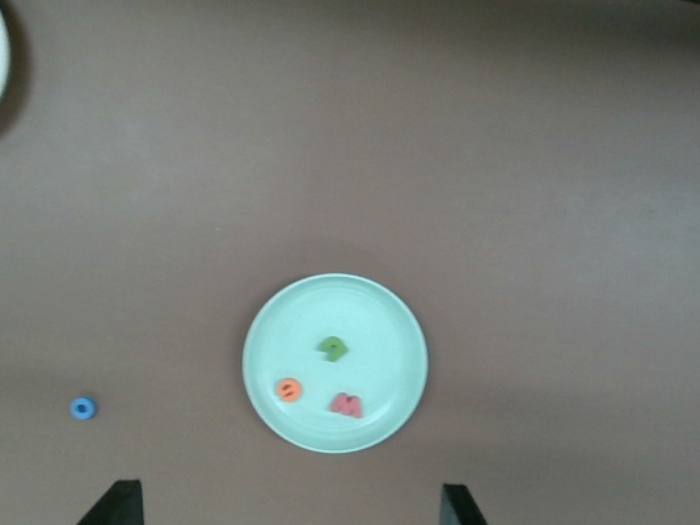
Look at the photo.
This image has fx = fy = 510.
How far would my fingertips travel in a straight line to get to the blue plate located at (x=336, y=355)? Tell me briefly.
I'd put it at 40.3 cm.
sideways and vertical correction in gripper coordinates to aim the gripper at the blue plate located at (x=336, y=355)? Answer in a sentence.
The gripper should go 2.2 cm to the right and 3.6 cm down.
